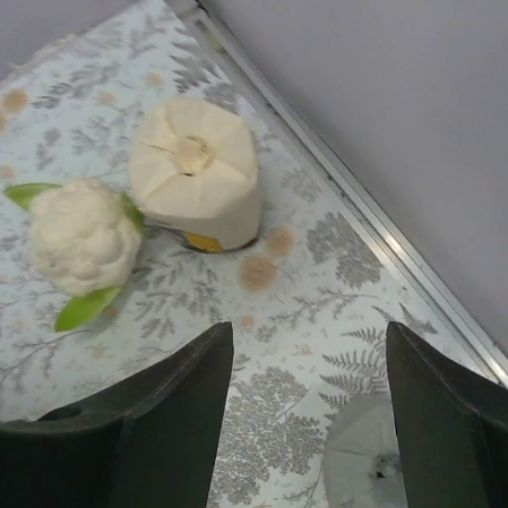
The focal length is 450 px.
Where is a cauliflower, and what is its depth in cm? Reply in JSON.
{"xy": [84, 240], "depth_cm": 38.7}
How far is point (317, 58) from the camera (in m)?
0.41
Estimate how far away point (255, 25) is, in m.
0.47
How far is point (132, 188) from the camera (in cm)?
36.7
